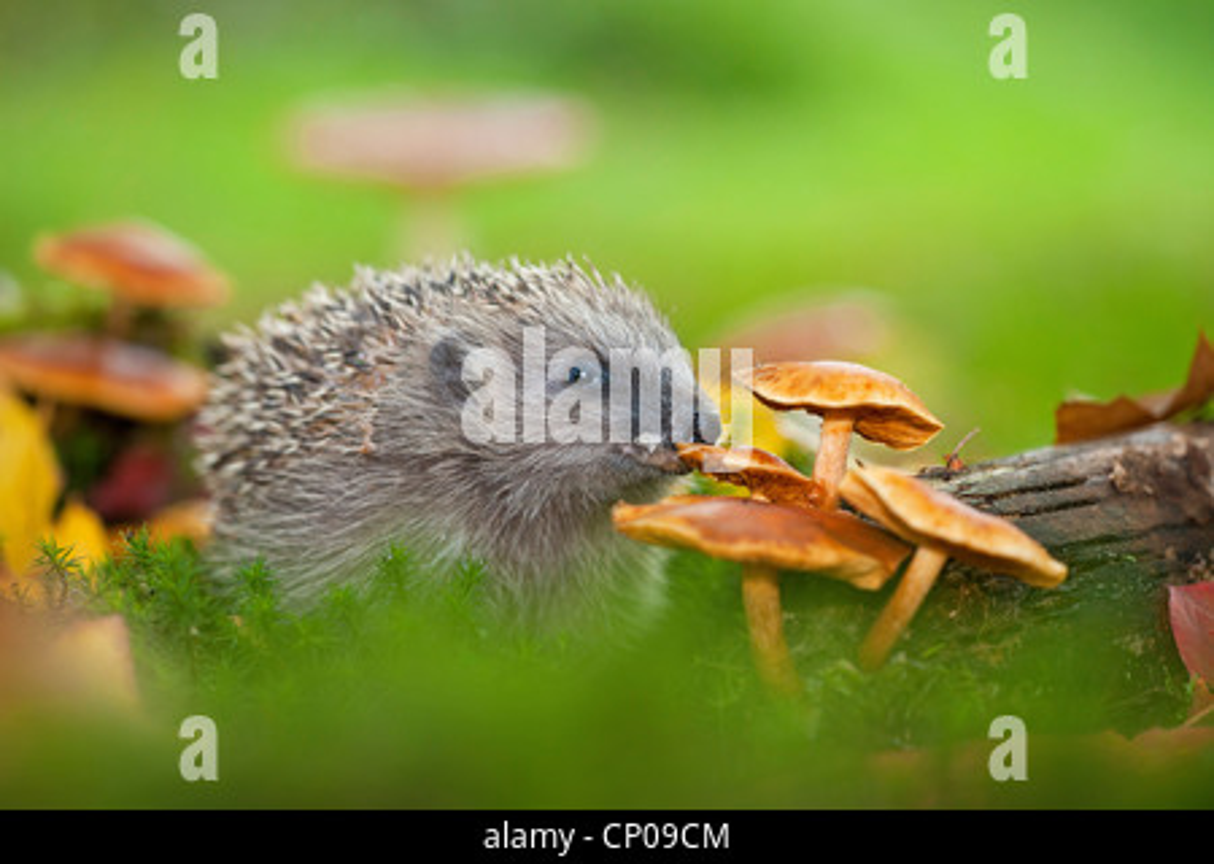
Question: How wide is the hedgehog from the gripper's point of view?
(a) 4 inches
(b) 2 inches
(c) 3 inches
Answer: a

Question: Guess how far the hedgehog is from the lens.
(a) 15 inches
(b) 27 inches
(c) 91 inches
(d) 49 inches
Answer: b

